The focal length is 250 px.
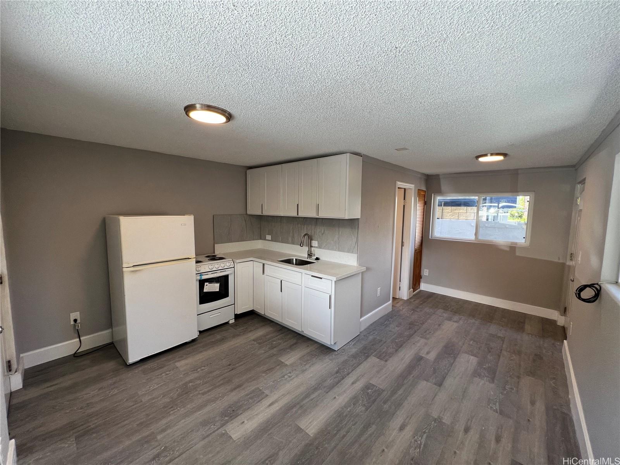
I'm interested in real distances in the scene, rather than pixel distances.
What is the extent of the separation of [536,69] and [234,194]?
12.6ft

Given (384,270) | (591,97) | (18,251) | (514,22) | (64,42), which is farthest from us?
(384,270)

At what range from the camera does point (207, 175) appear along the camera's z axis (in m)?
3.81

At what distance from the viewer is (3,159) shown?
91.4 inches

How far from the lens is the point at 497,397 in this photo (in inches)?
89.6

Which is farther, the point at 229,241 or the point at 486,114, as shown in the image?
the point at 229,241

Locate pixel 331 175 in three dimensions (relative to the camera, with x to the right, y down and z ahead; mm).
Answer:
(278, -725, 3148)

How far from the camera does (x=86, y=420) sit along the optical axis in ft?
6.40

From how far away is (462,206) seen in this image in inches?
182

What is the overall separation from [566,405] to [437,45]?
3098mm

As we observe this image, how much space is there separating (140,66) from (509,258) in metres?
5.25

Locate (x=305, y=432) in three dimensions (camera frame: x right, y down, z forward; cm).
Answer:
(-3, 152, 189)

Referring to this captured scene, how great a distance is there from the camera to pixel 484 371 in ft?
8.66

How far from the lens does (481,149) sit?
275 cm

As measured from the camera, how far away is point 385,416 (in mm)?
2051

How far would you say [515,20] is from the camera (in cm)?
90

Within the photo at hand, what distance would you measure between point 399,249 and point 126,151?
175 inches

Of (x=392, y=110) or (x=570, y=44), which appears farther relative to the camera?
(x=392, y=110)

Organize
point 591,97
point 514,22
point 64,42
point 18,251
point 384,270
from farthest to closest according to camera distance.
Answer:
point 384,270, point 18,251, point 591,97, point 64,42, point 514,22

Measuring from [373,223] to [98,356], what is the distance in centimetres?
368

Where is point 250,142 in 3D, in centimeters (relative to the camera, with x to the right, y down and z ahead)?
(-64, -97, 267)

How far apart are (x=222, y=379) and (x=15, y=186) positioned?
2.72m
